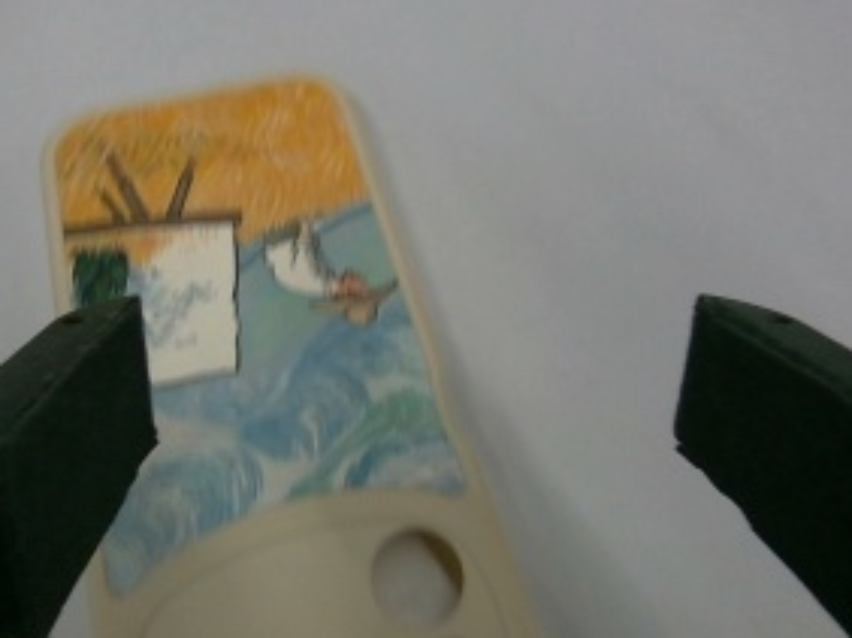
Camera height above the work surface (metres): 0.153
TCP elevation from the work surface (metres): 0.048
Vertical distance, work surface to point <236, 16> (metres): 0.000
